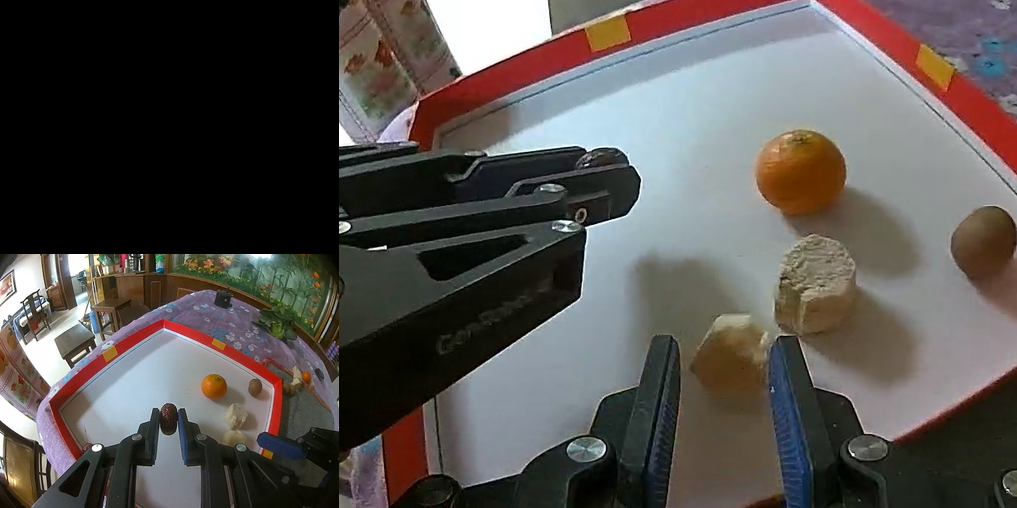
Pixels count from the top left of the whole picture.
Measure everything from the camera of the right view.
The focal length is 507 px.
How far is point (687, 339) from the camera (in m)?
0.170
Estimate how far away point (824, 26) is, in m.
0.285
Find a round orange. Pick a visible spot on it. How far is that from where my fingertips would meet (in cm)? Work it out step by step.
Where the fingertips would meet: at (719, 364), depth ≈ 12.9 cm
Round orange: at (799, 171), depth ≈ 17.8 cm
Ahead = object depth - fingertip depth = 17.8 - 12.9 = 4.9 cm
Right of the fingertips ≈ 2.9 cm
Down from the fingertips ≈ -5.5 cm
Total distance = √(ahead² + right² + down²) = √(4.9² + 2.9² + (-5.5)²) = 7.9 cm
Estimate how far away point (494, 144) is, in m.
0.257
